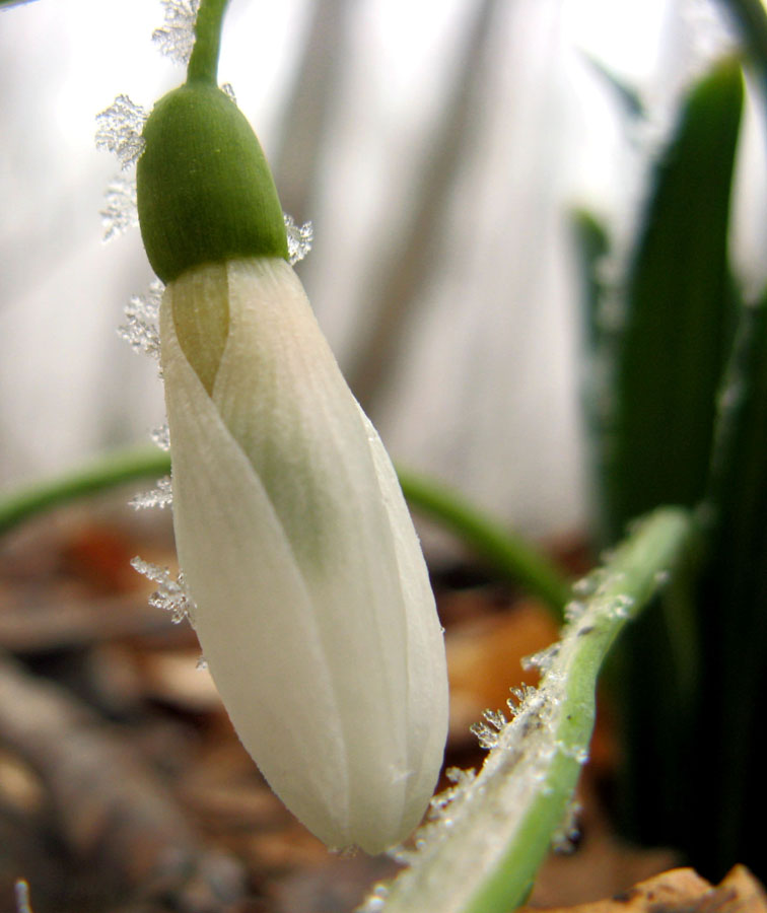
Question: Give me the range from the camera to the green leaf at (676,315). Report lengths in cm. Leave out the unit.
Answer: 7

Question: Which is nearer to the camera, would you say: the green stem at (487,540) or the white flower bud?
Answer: white flower bud

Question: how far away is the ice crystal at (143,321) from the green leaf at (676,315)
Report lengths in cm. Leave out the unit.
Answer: 3

